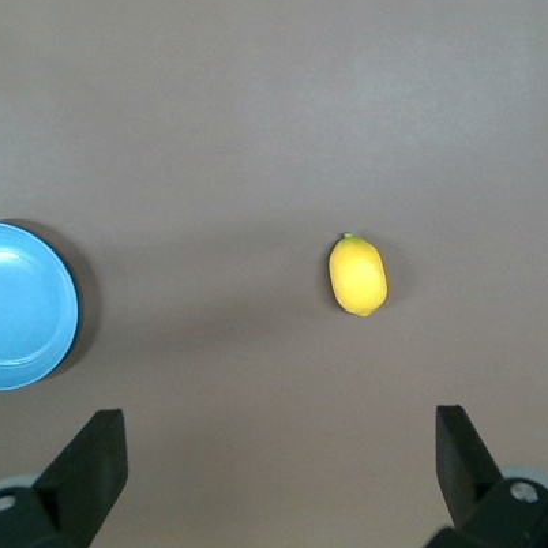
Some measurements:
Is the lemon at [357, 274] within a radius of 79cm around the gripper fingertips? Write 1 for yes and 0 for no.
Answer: 1
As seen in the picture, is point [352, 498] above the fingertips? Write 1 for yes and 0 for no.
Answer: 0
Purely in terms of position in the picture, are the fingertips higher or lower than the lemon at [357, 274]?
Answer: lower
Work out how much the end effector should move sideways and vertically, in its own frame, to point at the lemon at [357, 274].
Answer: right: 5.7cm, down: 3.8cm
